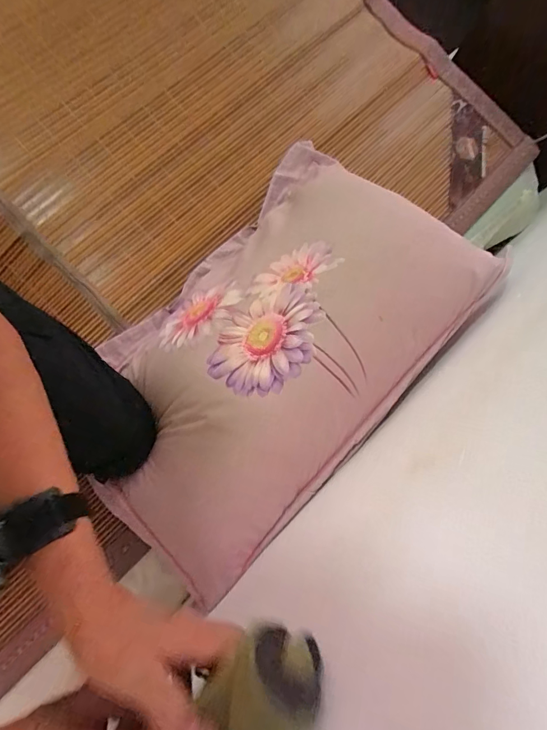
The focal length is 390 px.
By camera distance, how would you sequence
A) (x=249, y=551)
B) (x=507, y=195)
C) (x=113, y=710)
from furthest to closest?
(x=507, y=195)
(x=249, y=551)
(x=113, y=710)

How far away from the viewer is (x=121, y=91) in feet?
2.689

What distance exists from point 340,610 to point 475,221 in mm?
784

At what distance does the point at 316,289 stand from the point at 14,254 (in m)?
0.563

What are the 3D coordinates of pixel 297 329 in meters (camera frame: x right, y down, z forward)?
(0.035, -0.051, 0.565)

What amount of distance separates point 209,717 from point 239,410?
1.088 feet

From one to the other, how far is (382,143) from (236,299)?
64.9 cm

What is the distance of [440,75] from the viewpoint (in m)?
0.834

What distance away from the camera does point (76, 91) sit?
0.810m

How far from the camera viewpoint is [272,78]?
801 millimetres

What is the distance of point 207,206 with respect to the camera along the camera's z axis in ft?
2.508

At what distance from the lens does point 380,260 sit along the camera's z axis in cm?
59.2

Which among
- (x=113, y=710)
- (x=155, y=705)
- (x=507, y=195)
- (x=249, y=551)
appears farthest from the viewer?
(x=507, y=195)

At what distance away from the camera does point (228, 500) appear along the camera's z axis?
0.538 m

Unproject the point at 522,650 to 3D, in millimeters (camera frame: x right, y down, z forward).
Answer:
(355, 406, 554)

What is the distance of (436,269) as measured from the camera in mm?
591

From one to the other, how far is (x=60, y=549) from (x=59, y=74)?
0.950 meters

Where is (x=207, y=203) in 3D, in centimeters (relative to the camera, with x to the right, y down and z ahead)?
(-13.1, -31.8, 76.7)

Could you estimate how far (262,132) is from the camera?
80.9cm

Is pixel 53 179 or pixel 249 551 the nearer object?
pixel 249 551

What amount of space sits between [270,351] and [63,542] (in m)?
0.347

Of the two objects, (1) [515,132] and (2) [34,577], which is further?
(1) [515,132]
